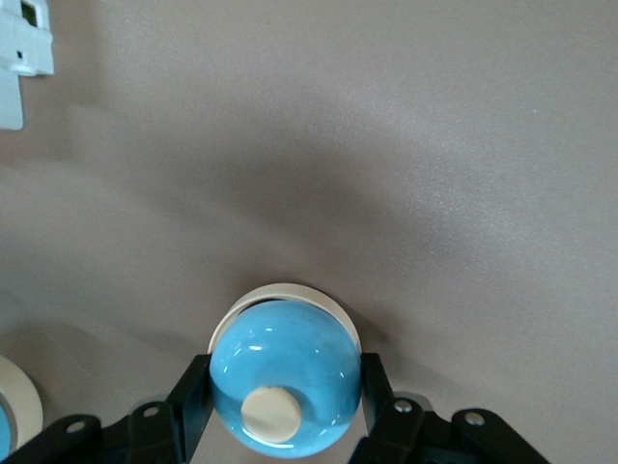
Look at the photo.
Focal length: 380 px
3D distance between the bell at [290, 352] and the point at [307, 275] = 4.4 cm
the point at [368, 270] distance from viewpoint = 15.9 cm
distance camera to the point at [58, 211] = 16.8 cm
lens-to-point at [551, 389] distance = 15.9 cm
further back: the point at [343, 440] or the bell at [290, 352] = the point at [343, 440]
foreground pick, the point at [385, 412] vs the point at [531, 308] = the point at [385, 412]
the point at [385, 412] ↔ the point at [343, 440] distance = 7.7 cm
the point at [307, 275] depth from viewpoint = 16.2 cm
